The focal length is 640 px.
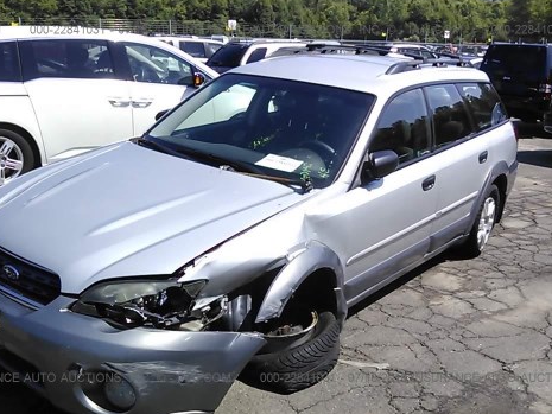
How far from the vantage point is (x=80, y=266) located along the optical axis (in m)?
2.77

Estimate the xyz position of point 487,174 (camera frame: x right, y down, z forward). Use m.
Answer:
(1.81, -0.27, 5.53)

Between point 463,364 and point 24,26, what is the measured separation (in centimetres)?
640

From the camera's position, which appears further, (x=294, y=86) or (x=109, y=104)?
(x=109, y=104)

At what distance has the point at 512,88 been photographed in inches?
539

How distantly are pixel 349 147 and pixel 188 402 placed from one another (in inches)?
73.0

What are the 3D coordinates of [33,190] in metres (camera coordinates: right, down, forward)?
(-1.37, -0.09, 3.56)

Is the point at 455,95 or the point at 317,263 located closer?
the point at 317,263

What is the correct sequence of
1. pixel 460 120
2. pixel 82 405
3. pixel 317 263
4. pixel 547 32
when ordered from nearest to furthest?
pixel 82 405
pixel 317 263
pixel 460 120
pixel 547 32

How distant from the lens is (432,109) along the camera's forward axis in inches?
188

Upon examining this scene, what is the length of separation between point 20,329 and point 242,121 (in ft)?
6.97

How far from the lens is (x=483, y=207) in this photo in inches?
223

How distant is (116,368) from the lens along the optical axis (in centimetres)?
260

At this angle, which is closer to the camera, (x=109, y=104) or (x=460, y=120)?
(x=460, y=120)

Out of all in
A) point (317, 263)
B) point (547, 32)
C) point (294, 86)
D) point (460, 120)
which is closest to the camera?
point (317, 263)

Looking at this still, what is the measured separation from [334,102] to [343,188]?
73 centimetres

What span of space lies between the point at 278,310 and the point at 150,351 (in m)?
0.70

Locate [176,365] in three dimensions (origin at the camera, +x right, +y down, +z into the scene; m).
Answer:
(-0.43, 0.68, 2.67)

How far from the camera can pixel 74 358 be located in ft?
8.56

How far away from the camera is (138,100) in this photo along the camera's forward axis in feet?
24.5

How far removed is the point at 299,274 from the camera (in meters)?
3.16

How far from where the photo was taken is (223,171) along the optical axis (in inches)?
148

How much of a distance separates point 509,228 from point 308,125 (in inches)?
148
